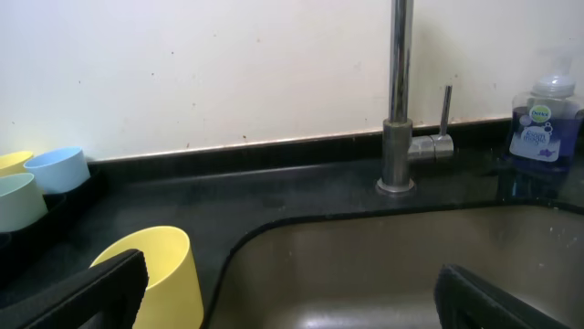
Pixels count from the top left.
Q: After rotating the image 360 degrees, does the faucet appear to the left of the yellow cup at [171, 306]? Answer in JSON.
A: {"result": "no"}
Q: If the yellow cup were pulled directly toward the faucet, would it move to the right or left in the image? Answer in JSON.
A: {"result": "right"}
